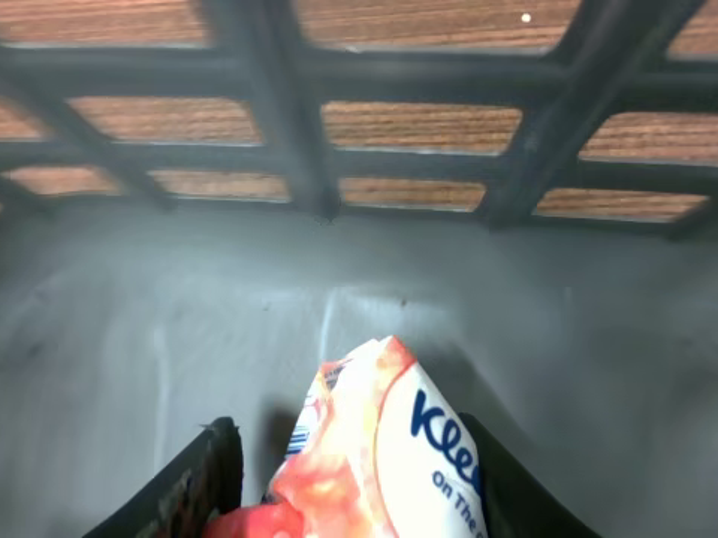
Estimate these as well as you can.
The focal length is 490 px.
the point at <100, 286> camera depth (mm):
155
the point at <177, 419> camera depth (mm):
147
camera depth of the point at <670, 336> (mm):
140
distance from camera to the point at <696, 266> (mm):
142
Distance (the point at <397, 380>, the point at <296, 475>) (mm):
24
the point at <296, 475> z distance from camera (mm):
85
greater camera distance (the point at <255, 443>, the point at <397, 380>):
point at <255, 443>
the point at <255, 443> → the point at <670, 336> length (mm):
125
